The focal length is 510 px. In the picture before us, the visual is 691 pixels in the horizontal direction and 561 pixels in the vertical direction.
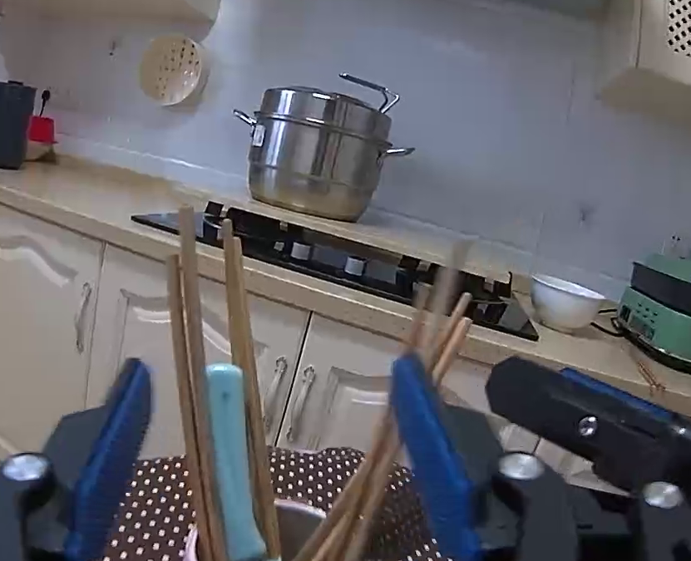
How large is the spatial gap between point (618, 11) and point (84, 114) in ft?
5.175

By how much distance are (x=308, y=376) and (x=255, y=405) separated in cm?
57.7

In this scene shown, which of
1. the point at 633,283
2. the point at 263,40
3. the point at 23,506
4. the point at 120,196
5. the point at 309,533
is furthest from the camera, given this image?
the point at 263,40

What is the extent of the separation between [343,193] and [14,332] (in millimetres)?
764

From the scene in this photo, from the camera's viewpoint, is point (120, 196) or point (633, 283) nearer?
point (633, 283)

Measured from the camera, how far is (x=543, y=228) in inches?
47.55

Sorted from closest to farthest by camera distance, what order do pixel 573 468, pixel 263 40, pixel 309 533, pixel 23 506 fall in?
pixel 23 506, pixel 309 533, pixel 573 468, pixel 263 40

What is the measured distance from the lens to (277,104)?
943 millimetres

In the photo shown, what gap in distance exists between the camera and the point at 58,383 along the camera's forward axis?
0.922 meters

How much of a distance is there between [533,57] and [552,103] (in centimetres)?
12.5

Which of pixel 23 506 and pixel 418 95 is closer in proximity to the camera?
pixel 23 506

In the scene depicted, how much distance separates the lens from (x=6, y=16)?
1.261 m

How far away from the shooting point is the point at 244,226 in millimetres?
1003

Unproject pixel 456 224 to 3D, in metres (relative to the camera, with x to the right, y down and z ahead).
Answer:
(0.280, -0.135, 1.255)

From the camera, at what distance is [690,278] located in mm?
799

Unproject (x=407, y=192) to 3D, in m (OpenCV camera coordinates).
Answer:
(0.159, -0.219, 1.272)

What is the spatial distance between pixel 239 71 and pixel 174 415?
0.948 meters

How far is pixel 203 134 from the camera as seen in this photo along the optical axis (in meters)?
1.374

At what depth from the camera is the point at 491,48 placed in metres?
1.164

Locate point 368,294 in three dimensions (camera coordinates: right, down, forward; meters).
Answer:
(0.037, 0.023, 0.815)

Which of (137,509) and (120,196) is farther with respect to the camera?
(120,196)

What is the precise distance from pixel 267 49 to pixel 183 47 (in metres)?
0.254

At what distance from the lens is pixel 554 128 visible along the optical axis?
116.1cm
